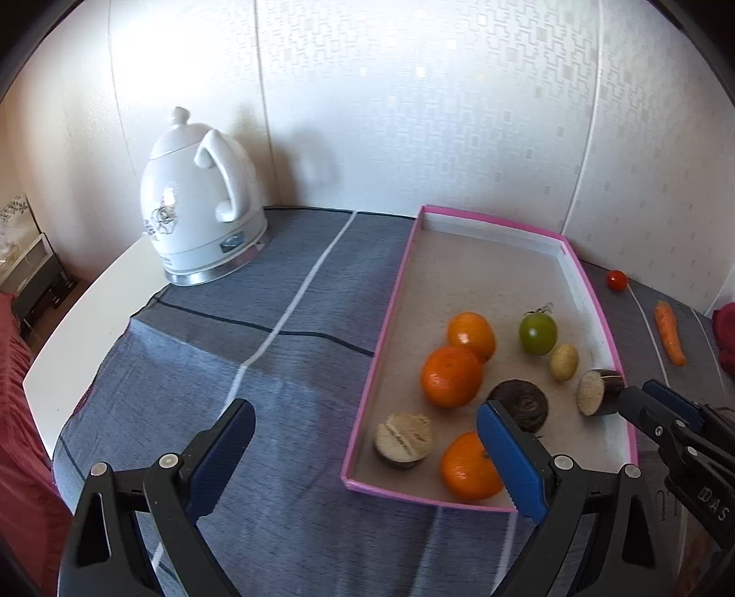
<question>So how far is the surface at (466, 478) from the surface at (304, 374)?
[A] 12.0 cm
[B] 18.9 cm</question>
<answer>[A]</answer>
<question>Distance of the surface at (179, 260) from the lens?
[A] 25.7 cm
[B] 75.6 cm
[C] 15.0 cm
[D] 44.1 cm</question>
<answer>[A]</answer>
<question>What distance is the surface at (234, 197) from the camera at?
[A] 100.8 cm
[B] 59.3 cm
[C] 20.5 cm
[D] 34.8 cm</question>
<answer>[C]</answer>
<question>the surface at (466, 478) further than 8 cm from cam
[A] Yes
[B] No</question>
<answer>[A]</answer>
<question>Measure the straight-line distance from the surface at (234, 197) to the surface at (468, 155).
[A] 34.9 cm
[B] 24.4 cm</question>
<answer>[B]</answer>
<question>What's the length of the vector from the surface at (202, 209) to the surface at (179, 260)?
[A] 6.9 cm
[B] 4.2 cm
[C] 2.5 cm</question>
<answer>[A]</answer>
